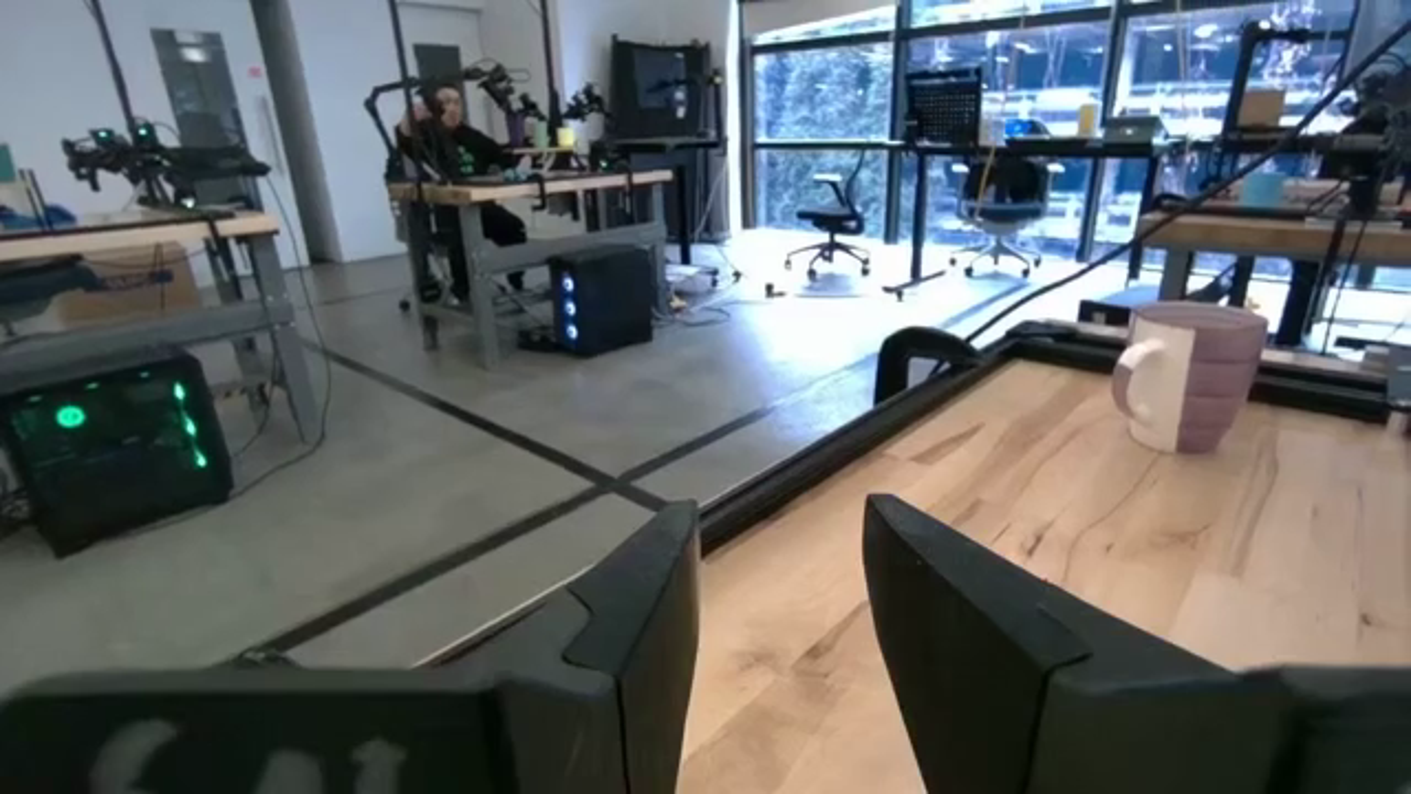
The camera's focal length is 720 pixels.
Set the gripper width for the ribbed lavender mug at (x=1187, y=365): how wide is it (metres)? Reply in plain English.
Answer:
Close to 0.094 m.
Need depth of the ribbed lavender mug at (x=1187, y=365) from the camera. I need it in metres. Reply in plain English.
Answer:
About 0.512 m from the camera.
How far from the camera would you say the black strip at (x=320, y=625) is (metres)? Reply in plain English.
Answer:
The black strip at (x=320, y=625) sits about 1.664 m away.
Between the black strip at (x=320, y=625) and the ribbed lavender mug at (x=1187, y=365), what's the distance (metres)? Reply in plain English.
Answer:
~1.794 m
